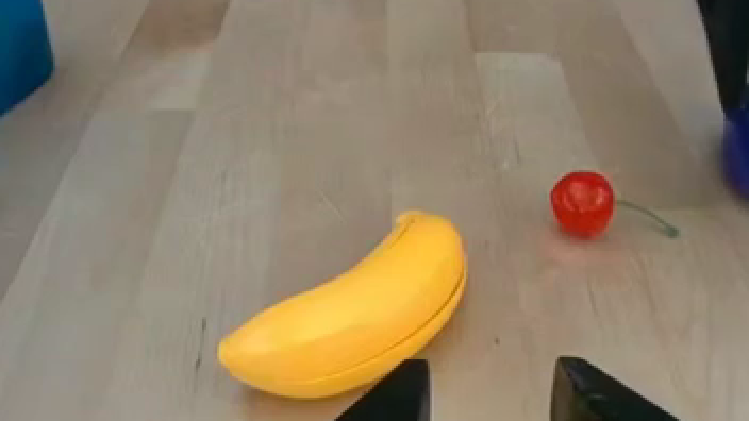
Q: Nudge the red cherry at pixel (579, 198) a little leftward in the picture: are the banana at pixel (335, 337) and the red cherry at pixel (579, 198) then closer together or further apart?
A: closer together
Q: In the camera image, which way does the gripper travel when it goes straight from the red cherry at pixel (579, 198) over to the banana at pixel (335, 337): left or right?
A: left
